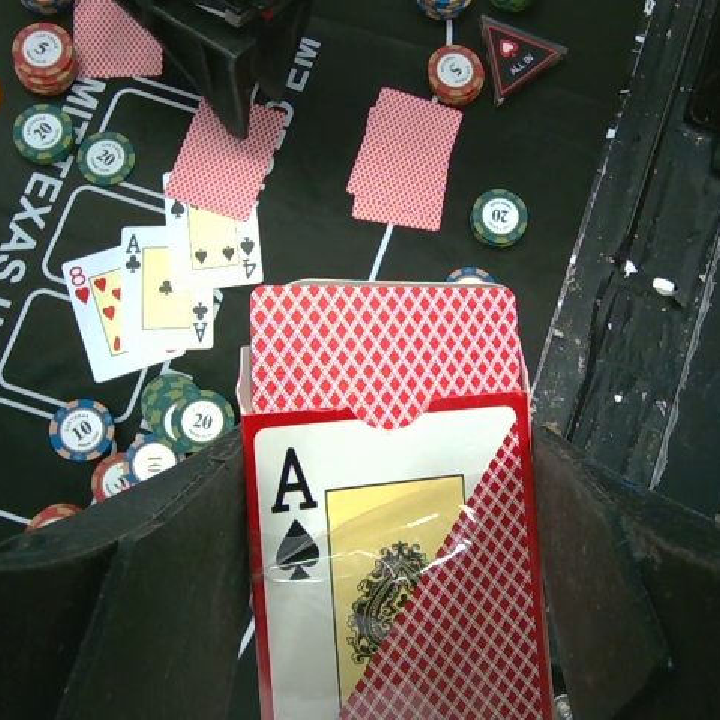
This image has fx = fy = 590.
Question: Depth reading at the red card box in metres?
Answer: 0.132 metres

Question: How far does the camera sit from the green chip at 42,128 in metres?
Answer: 0.400 metres

Question: Please work out how wide the green chip at 42,128 is. In metres, please.
Answer: 0.039 metres

